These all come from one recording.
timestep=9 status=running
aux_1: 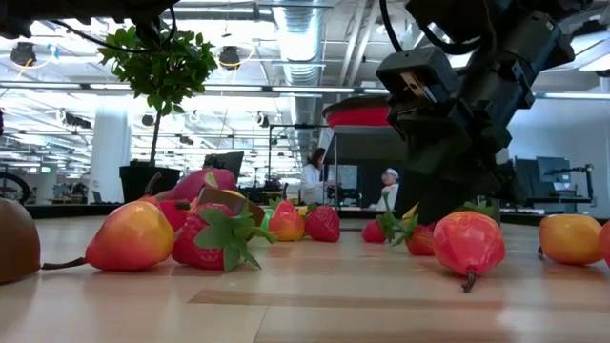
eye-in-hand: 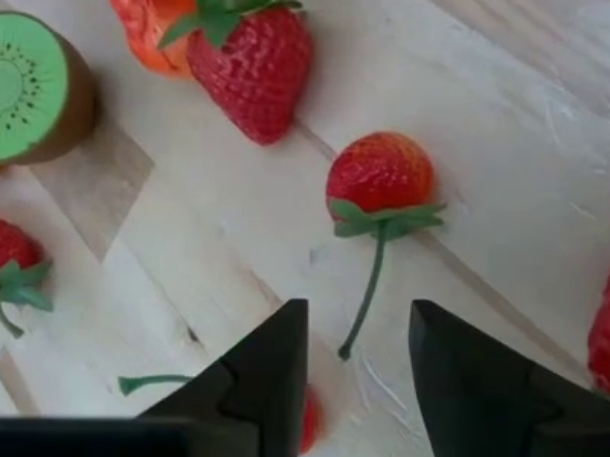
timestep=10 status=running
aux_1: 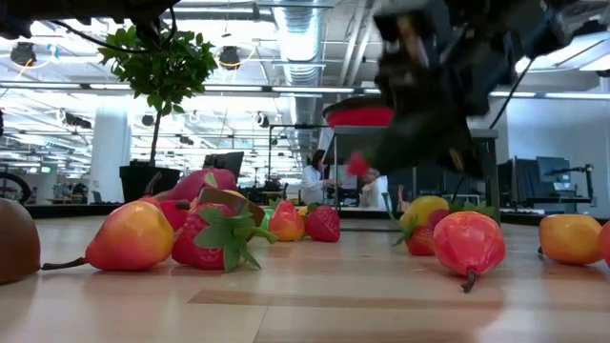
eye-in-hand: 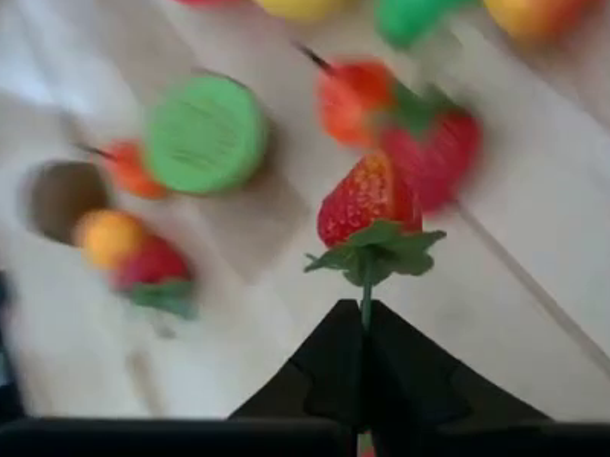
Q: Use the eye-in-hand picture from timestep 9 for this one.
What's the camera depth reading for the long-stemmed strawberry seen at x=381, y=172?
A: Roughly 4.5 inches from the viewpoint.
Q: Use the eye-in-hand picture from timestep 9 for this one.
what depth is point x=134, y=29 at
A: I'd say 5.4 inches.
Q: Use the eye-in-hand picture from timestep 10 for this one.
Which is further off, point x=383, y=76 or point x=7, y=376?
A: Point x=7, y=376, I'd say.
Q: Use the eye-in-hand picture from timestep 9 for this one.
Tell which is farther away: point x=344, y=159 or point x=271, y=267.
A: It would be point x=271, y=267.
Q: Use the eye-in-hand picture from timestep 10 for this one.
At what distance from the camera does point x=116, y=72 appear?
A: 11.6 inches, roughly.
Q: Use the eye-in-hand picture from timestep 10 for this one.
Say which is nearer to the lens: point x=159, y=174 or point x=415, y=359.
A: Point x=415, y=359, it seems.
